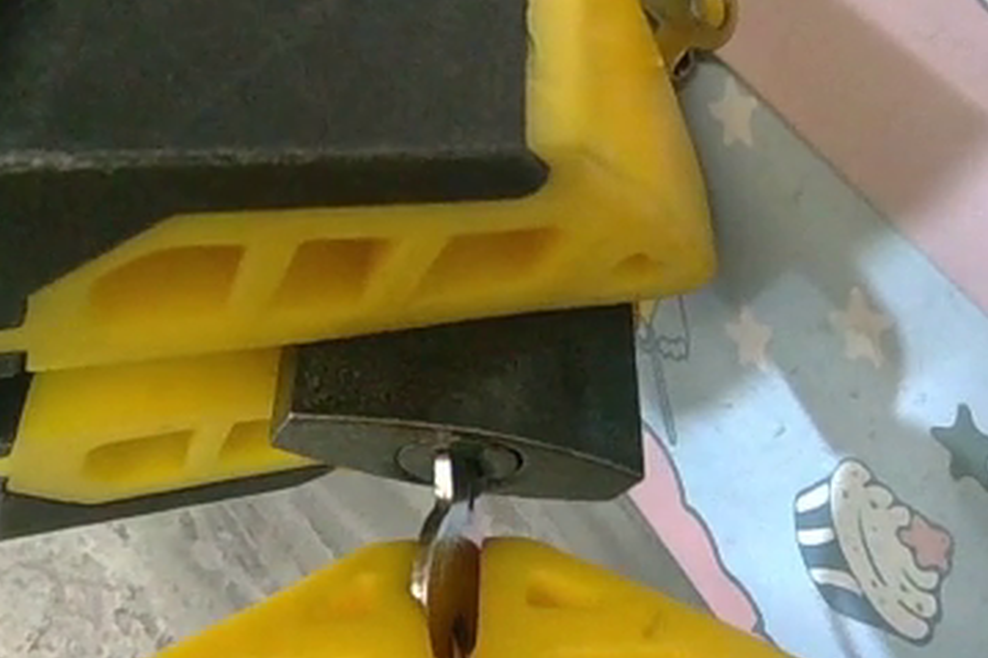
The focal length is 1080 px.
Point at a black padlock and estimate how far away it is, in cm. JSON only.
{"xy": [458, 403], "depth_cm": 8.8}
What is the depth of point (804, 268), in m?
0.10
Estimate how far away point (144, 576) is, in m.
0.17
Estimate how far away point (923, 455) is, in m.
0.09
